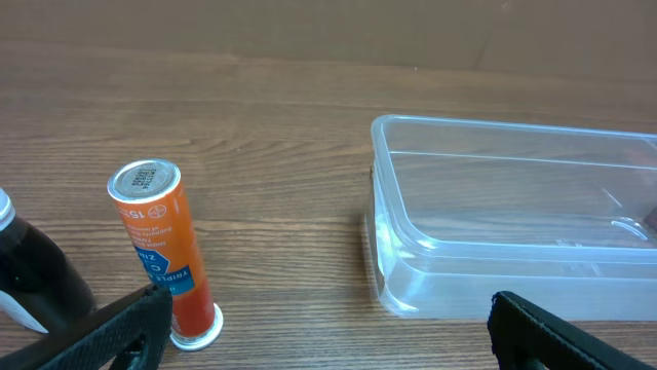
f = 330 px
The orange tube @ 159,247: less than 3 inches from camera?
no
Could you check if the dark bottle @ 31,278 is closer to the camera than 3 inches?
no
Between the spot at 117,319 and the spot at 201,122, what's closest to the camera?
the spot at 117,319
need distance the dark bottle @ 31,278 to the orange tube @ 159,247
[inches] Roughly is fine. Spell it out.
three inches
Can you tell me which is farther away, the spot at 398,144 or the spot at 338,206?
the spot at 338,206
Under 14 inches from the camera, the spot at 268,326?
yes
